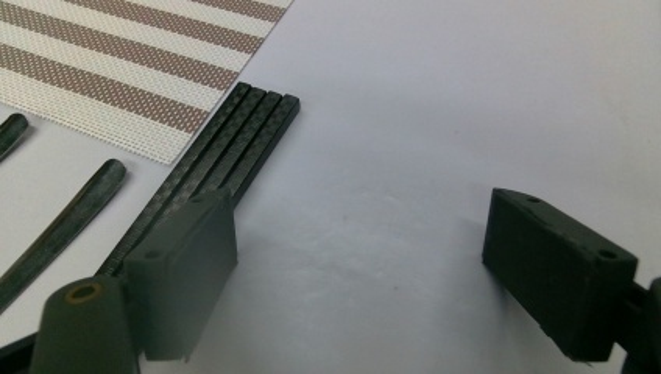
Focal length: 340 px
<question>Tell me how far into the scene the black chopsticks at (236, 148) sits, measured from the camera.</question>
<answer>approximately 11.5cm</answer>
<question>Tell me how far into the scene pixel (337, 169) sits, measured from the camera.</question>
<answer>approximately 11.8cm</answer>
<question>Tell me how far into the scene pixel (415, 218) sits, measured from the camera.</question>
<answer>approximately 10.9cm</answer>
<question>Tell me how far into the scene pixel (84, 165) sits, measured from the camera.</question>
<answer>approximately 11.9cm</answer>
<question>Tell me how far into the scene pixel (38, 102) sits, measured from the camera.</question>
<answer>approximately 13.2cm</answer>
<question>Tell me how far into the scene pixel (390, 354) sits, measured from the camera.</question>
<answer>approximately 9.0cm</answer>
